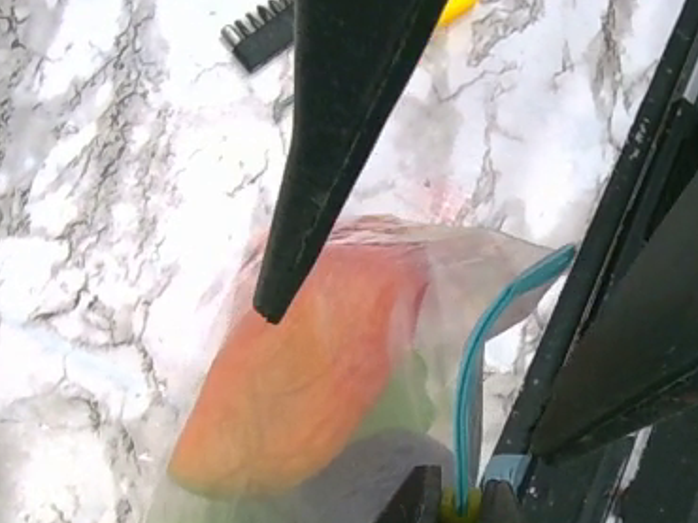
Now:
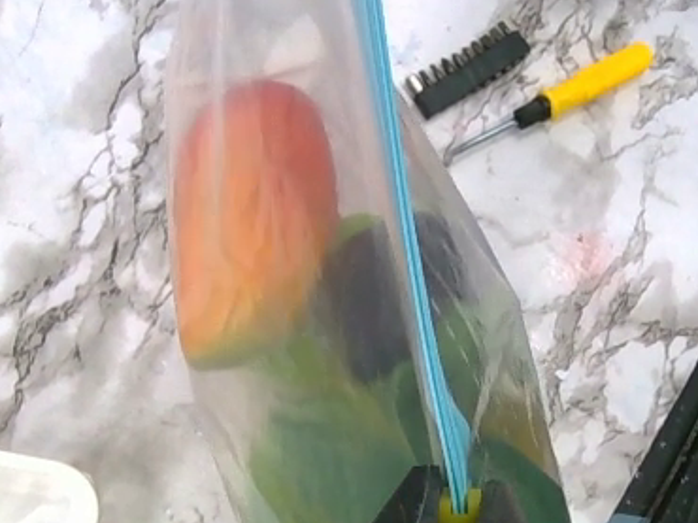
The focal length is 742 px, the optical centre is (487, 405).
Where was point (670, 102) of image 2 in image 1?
[504, 37]
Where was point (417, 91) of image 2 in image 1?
[235, 43]
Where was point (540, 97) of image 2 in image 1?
hidden
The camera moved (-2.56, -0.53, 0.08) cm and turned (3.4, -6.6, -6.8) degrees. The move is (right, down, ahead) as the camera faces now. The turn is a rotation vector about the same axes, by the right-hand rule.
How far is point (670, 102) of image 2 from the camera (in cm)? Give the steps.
Same point in image 1: (504, 37)
Lens distortion: small
Without the rotation = (504, 37) rotated by (-3.4, 6.6, 6.8) degrees = (629, 96)
Parallax in x = 629 - 670 = -41 px
Pixels from centre = 629 - 487 = 142 px
Depth = (focal length * move right - pixels from centre * move ahead) / parallax = (742 * (-2.56) - 142 * 0.08) / (-41) = (-1899.52 - 11.36) / (-41) = -1910.88 / (-41) = 46.6 cm
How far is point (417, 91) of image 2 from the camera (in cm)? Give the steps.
Same point in image 1: (235, 43)
Lens distortion: small
Without the rotation = (235, 43) rotated by (-3.4, 6.6, 6.8) degrees = (371, 84)
Parallax in x = 371 - 417 = -46 px
Pixels from centre = 371 - 487 = -116 px
Depth = (focal length * move right - pixels from centre * move ahead) / parallax = (742 * (-2.56) - (-116) * 0.08) / (-46) = (-1899.52 - (-9.28)) / (-46) = -1890.24 / (-46) = 41.1 cm
